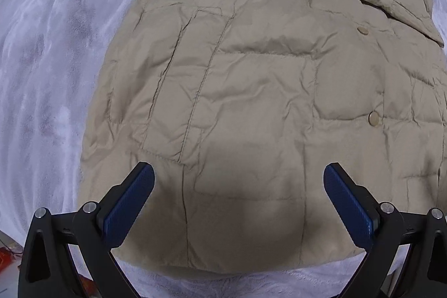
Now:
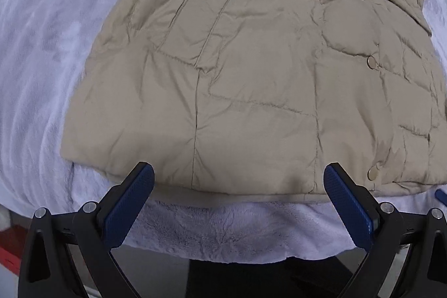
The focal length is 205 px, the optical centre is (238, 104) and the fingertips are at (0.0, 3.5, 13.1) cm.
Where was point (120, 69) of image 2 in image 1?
[109, 174]
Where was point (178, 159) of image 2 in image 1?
[174, 249]
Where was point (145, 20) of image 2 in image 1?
[124, 113]
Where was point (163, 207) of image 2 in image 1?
[170, 277]
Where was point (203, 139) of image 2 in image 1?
[193, 232]
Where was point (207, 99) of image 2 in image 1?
[193, 196]
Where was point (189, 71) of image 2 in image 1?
[174, 168]
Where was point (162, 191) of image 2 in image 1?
[166, 269]
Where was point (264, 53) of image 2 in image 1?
[246, 142]
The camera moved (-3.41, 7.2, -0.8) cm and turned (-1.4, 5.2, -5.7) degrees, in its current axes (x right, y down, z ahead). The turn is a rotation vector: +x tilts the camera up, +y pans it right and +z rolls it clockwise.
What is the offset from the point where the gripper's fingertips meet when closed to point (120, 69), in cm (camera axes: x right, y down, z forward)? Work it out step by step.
In image 1: (109, 174)
Lens distortion: too large to triangulate
Depth by eye ~ 14.8 cm
Right of the camera ~ -9.8 cm
Down from the camera ~ -2.9 cm
Offset = (right, down, depth) - fingertips = (-9.8, -2.9, 14.8) - (0.0, 3.5, 13.1) = (-9.8, -6.4, 1.7) cm
Would closing now pinch that exact spot? no
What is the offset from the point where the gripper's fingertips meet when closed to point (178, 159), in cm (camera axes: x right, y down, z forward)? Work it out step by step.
In image 1: (174, 249)
Lens distortion: too large to triangulate
Depth by eye ~ 14.1 cm
Right of the camera ~ -4.4 cm
Down from the camera ~ 4.1 cm
Offset = (right, down, depth) - fingertips = (-4.4, 4.1, 14.1) - (0.0, 3.5, 13.1) = (-4.4, 0.6, 1.0) cm
Would closing now pinch that exact spot? maybe
